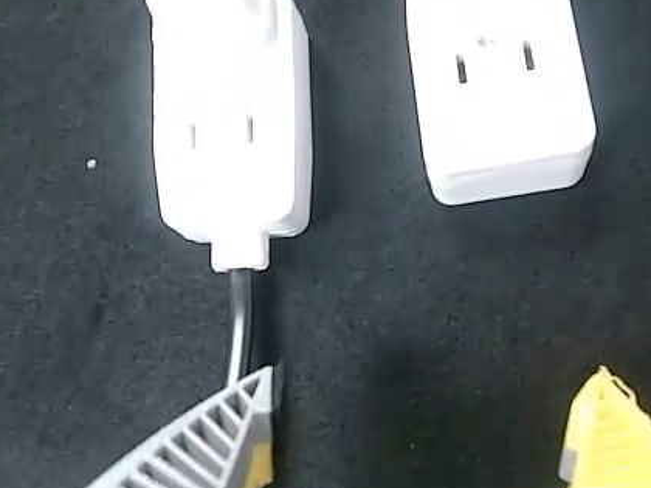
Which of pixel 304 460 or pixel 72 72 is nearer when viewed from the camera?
pixel 304 460

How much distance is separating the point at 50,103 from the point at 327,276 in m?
0.080

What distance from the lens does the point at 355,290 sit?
147mm

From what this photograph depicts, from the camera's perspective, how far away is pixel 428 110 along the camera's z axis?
13.1 cm

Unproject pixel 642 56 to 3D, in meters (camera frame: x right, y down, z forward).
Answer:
(0.064, -0.038, 0.147)

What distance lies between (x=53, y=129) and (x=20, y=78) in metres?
0.017

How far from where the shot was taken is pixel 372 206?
15.0cm

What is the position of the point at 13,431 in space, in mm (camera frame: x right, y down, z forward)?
(-69, 42, 154)

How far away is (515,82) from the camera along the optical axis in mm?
129

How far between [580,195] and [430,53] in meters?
0.042

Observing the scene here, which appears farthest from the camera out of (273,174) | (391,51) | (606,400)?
(391,51)

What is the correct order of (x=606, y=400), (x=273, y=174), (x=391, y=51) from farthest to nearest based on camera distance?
(x=391, y=51) → (x=273, y=174) → (x=606, y=400)

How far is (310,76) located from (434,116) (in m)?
0.040

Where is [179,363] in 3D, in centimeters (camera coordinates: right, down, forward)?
(-3.2, 2.6, 15.1)

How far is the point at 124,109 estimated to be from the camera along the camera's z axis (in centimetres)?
16.5

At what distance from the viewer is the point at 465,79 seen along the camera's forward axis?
13.2 cm

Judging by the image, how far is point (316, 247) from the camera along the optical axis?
0.494ft

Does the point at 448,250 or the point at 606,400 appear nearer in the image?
the point at 606,400

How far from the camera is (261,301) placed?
0.150 meters

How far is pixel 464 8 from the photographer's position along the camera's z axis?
0.443 ft

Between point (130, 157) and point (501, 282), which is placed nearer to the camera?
point (501, 282)

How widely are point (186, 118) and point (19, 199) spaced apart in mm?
53

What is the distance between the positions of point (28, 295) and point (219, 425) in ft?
0.232
